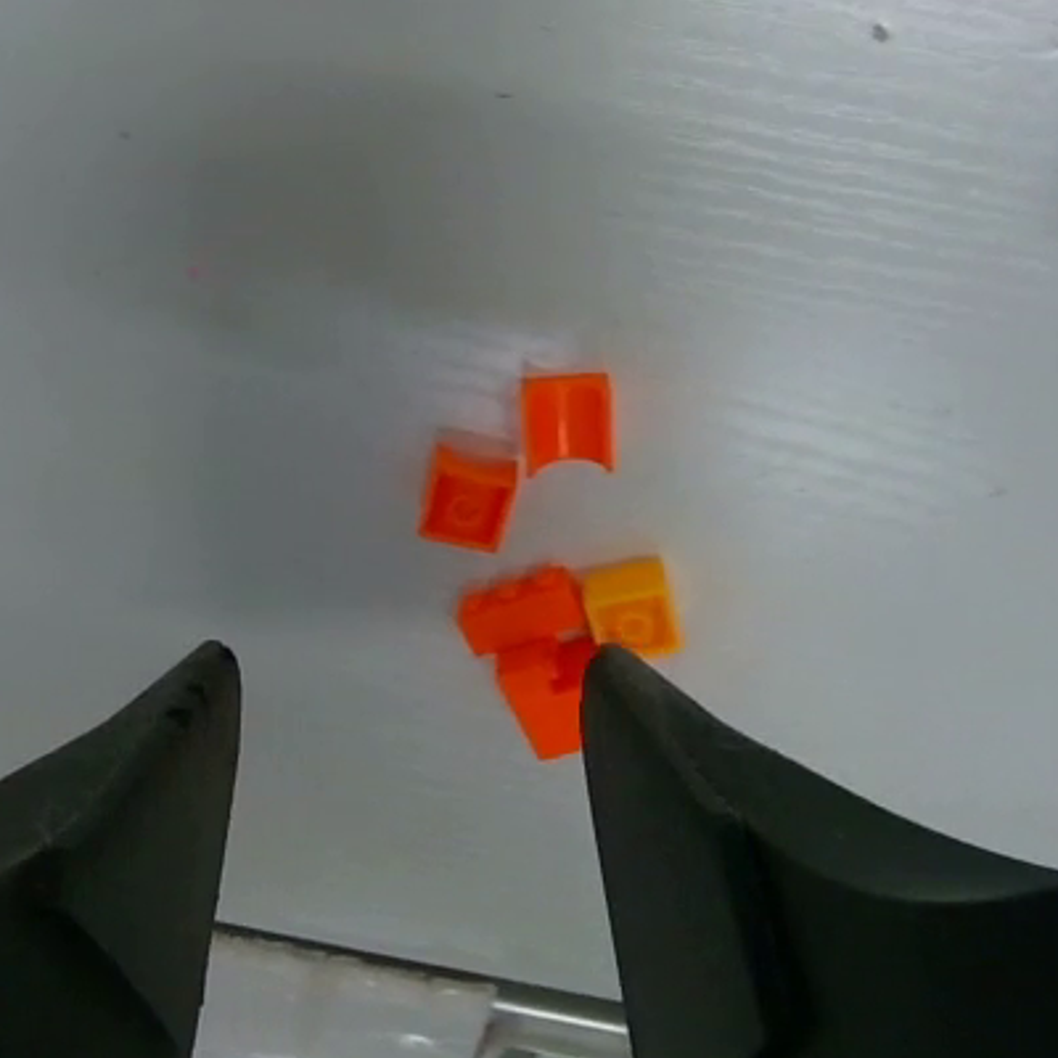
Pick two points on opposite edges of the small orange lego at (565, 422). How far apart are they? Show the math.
Physical span: about 1.6 cm
Opposite edges: (525, 425), (612, 419)
Span in the image = sqrt((612 - 525)^2 + (425 - 419)^2) = 87 px
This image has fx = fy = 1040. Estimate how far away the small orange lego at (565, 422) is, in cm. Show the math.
Depth = focal length * physical span / span in the image = 1040 * 1.6 / 87 = 19.1 cm
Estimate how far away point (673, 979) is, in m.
0.098
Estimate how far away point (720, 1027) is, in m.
0.083
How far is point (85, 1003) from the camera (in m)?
0.079
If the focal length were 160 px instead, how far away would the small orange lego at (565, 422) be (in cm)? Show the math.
Depth = focal length * physical span / span in the image = 160 * 1.6 / 87 = 2.9 cm
